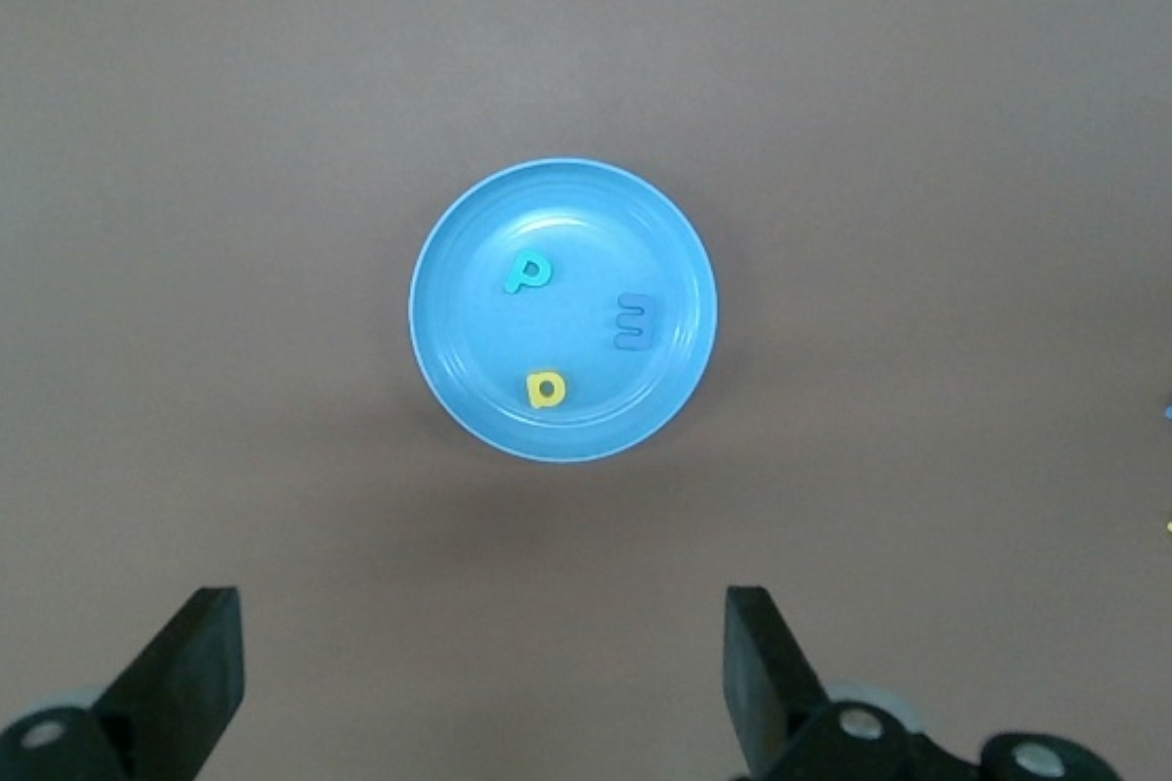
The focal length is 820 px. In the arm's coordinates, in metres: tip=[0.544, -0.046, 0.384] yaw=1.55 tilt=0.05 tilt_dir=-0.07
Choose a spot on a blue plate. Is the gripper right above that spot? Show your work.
Blue plate: pixel (561, 297)
Spot straight below the gripper: (523, 311)
Gap right in the image ≈ 0.025 m
Gap up in the image ≈ 0.009 m
Image right, in the arm's axes = (cos(yaw), sin(yaw)) = (cos(1.55), sin(1.55)) = (0.021, 1.000)
Image up, in the arm's axes = (-sin(yaw), cos(yaw)) = (-1.000, 0.021)
Move = gap right × image right + gap up × image up = 0.025 × (0.021, 1.000) + 0.009 × (-1.000, 0.021) = (-0.008, 0.025) m
Goal = tip + move = (0.544, -0.046) + (-0.008, 0.025) = (0.536, -0.021) m
Length of the move = √((-0.008)² + 0.025²) = 0.026 m
Lined up (within 0.02 m)? 0.026 ≥ 0.02, so no
